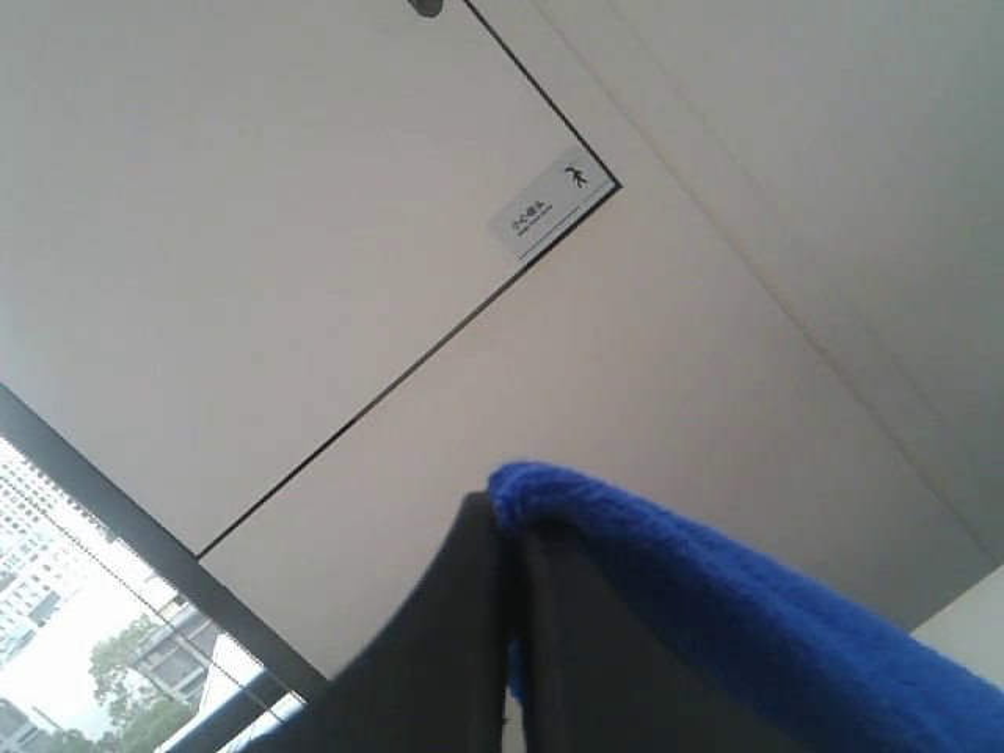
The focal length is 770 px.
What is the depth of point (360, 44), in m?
0.87
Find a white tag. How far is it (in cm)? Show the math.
Location: (573, 184)
Opposite edges: (507, 244), (597, 164)
Apparent size = sqrt((597 - 507)^2 + (244 - 164)^2) = 120 px
True size ≈ 14.3 cm
Depth = focal length * true size / apparent size = 770 * 14.3 / 120 = 91.8 cm
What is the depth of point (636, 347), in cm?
97.1
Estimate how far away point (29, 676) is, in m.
1.12
